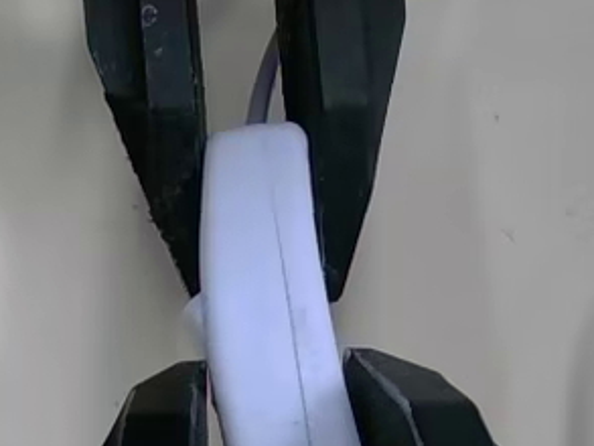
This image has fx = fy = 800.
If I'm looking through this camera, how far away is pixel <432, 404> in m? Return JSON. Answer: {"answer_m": 0.078}
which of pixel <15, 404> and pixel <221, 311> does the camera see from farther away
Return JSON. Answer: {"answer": "pixel <15, 404>"}
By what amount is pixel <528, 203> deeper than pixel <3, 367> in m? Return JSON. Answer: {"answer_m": 0.043}
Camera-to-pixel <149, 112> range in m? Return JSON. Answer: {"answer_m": 0.108}
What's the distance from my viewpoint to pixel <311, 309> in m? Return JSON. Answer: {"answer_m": 0.092}
